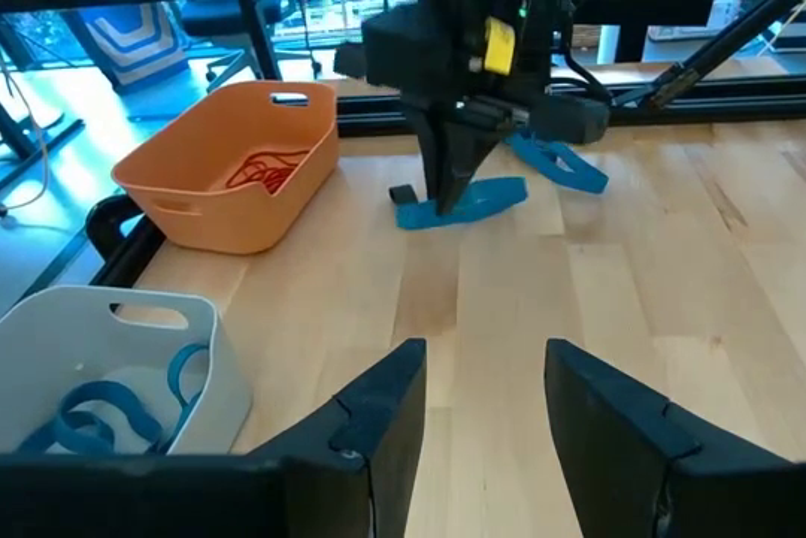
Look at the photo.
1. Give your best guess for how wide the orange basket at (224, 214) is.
0.213 metres
